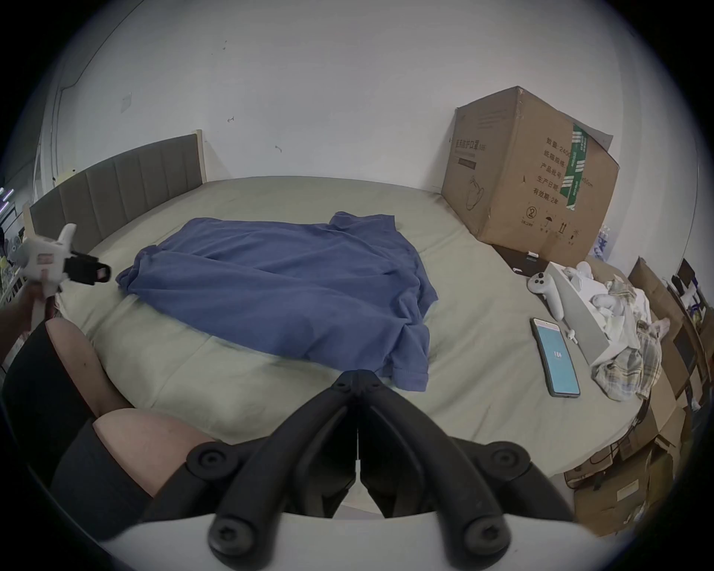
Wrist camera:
1. Find out if point (224, 370) is farther than 11 inches from the camera
True or false?
false
2. Find out if point (236, 253) is farther than 30 inches from the camera
True or false?
false
3. Find out if point (243, 243) is farther than 30 inches from the camera
True or false?
false
4. Find out if point (269, 186) is farther than 50 inches from the camera
True or false?
false
5. Find out if point (424, 171) is farther than 30 inches from the camera
True or false?
true
6. Find out if point (419, 189) is farther than 60 inches from the camera
True or false?
false
7. Estimate the distance from the camera to point (196, 385). Give it in inches.
7.0 inches
